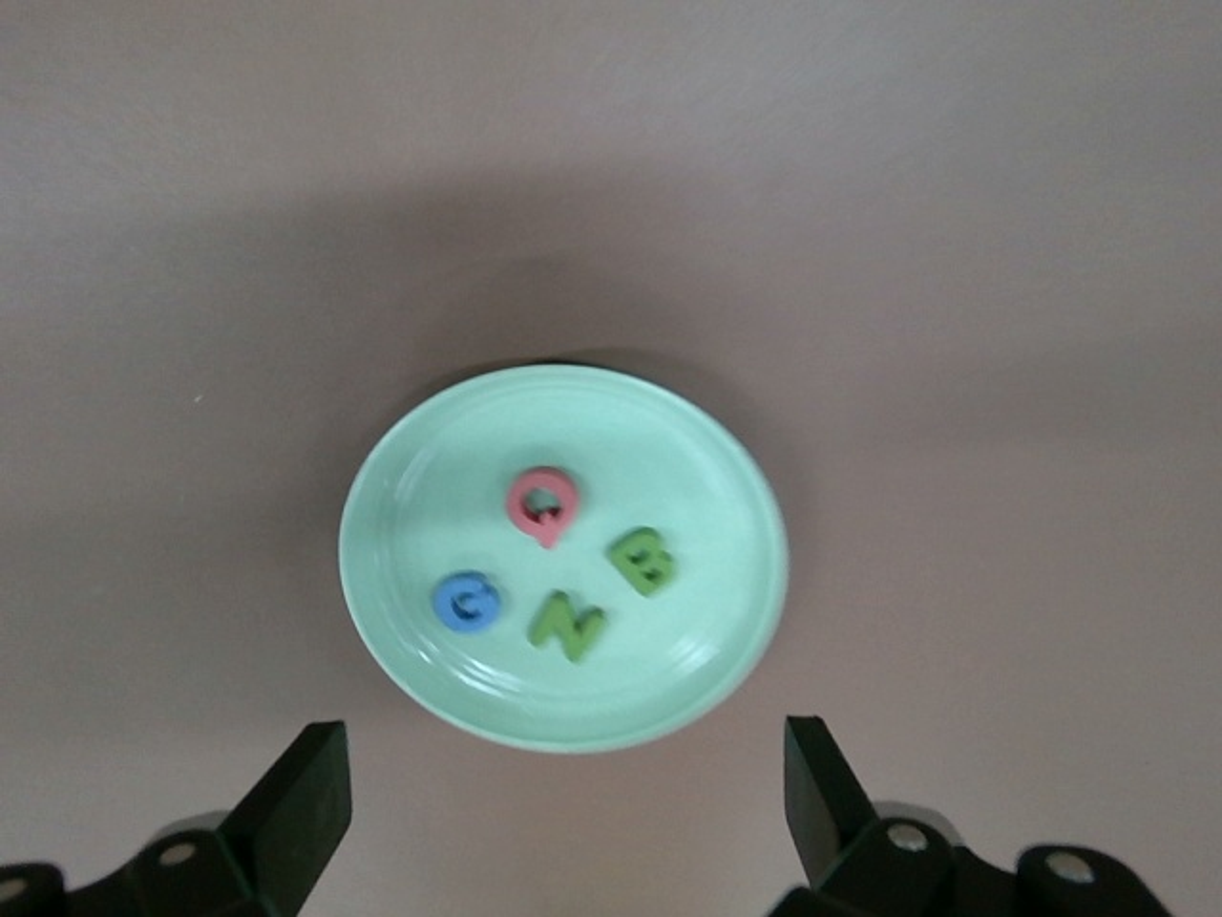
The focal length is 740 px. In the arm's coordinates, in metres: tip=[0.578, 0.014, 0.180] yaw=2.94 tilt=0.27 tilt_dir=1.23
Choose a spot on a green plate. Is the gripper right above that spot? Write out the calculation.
Green plate: pixel (652, 463)
Going straight down, the gripper lands at: (602, 444)
Offset right in the picture ≈ 0.022 m
Offset up in the picture ≈ -0.009 m
Picture right, in the arm's axes = (cos(yaw), sin(yaw)) = (cos(2.94), sin(2.94)) = (-0.980, 0.200)
Picture up, in the arm's axes = (-sin(yaw), cos(yaw)) = (-0.200, -0.980)
Move = offset right × picture right + offset up × picture up = 0.022 × (-0.980, 0.200) + (-0.009) × (-0.200, -0.980) = (-0.020, 0.013) m
Target = tip + move = (0.578, 0.014) + (-0.020, 0.013) = (0.558, 0.027) m
Length of the move = √((-0.020)² + 0.013²) = 0.024 m
Lined up (within 0.02 m)? 0.024 ≥ 0.02, so no
